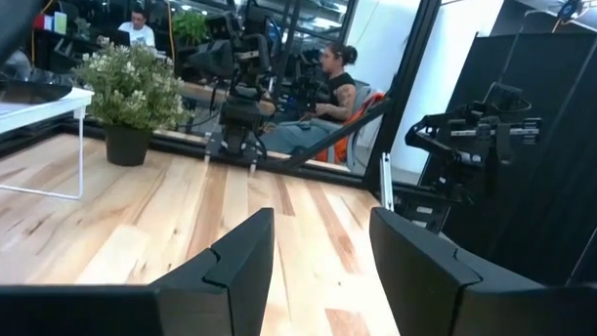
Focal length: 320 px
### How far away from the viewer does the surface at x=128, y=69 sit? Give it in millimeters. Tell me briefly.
The surface at x=128, y=69 has a depth from the camera of 516mm.

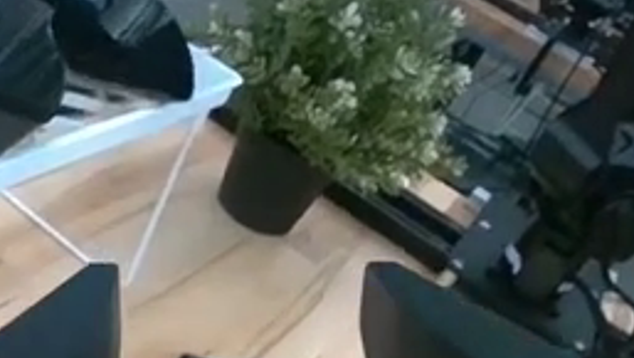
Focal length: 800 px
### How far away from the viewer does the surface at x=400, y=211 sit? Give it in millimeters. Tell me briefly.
The surface at x=400, y=211 has a depth from the camera of 733mm.

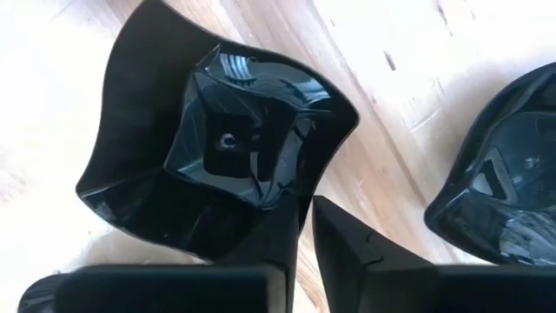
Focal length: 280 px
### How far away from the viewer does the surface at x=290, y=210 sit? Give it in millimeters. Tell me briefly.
The surface at x=290, y=210 has a depth from the camera of 90mm.

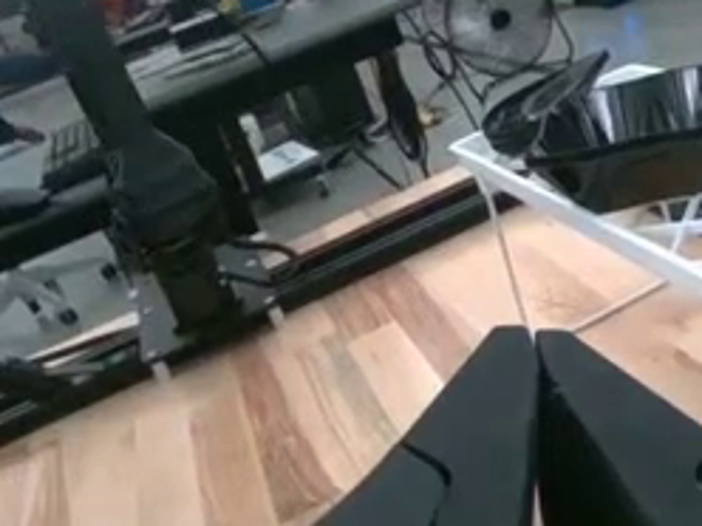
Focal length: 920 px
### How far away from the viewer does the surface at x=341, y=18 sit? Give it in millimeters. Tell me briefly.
The surface at x=341, y=18 has a depth from the camera of 1338mm.

